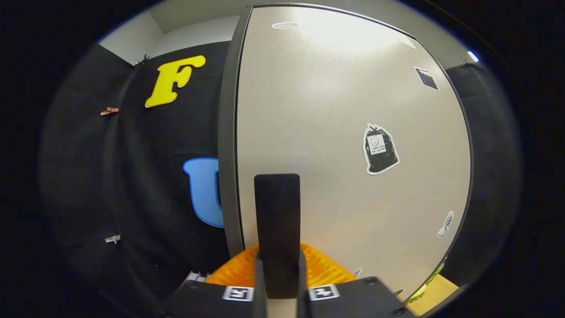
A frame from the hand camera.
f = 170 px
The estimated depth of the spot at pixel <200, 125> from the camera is 596 mm.
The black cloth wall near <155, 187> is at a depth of 538 mm.
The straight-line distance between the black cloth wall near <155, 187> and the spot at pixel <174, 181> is 102 mm.
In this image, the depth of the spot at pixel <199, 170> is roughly 549 mm.
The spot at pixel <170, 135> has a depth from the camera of 581 mm.
